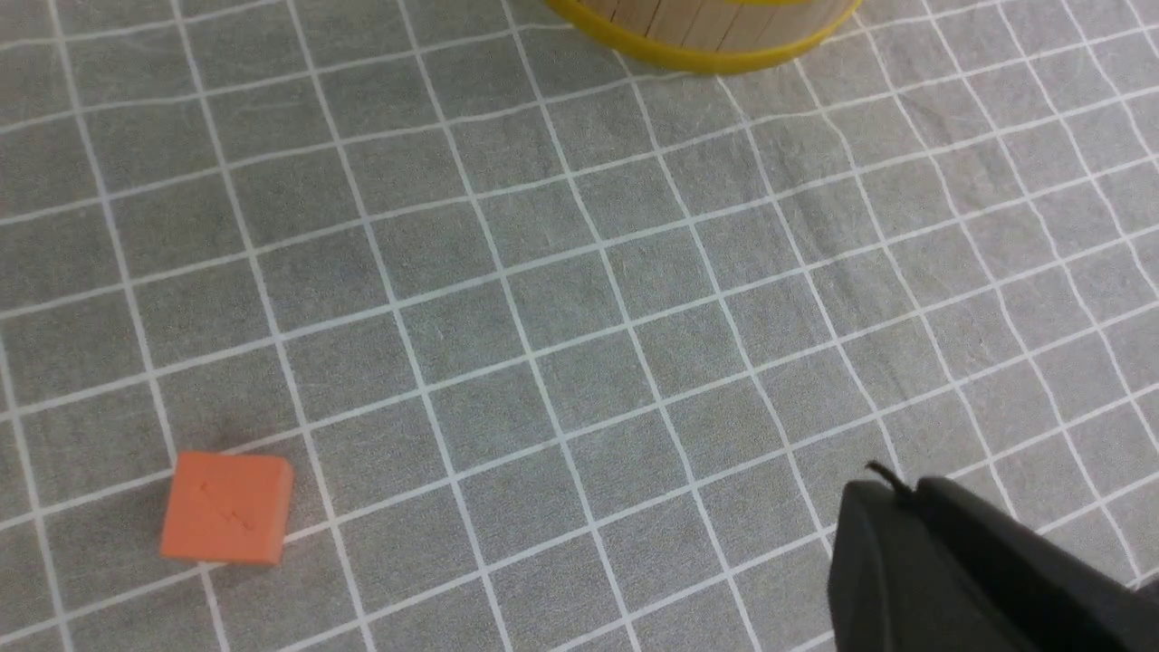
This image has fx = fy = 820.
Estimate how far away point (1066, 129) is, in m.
0.483
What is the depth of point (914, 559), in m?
0.090
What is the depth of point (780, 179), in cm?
42.1
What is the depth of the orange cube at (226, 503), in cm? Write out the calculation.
Physical size ≈ 3.5 cm
Edges: (221, 561), (232, 455)
Apparent size = √((232 − 221)² + (561 − 455)²) = 107 px
Depth = focal length × physical size ÷ apparent size = 820 × 3.5 ÷ 107 = 26.8 cm
